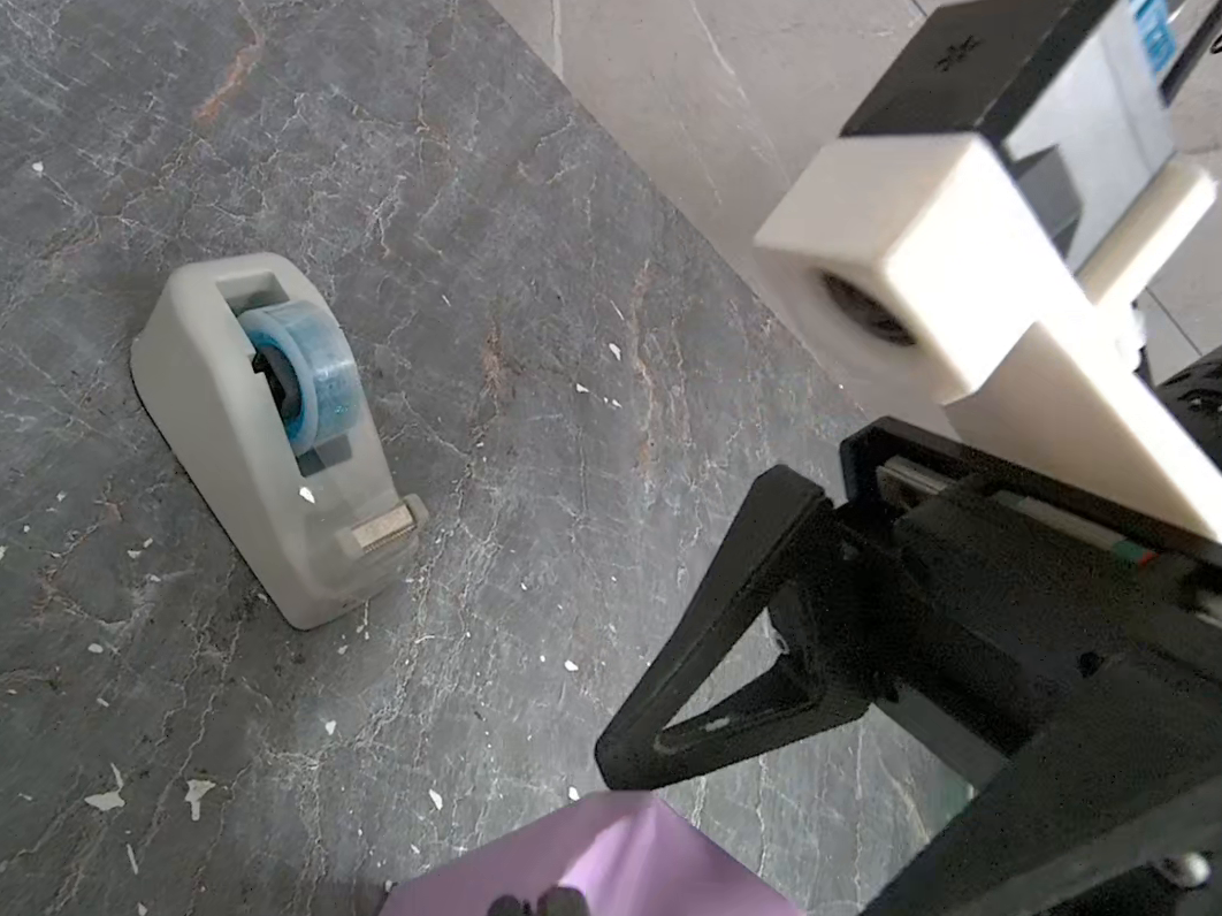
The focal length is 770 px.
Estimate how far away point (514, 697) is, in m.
0.313
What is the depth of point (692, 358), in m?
0.500
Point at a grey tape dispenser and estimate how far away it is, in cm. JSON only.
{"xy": [273, 435], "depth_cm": 25.5}
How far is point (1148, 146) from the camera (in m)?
0.103
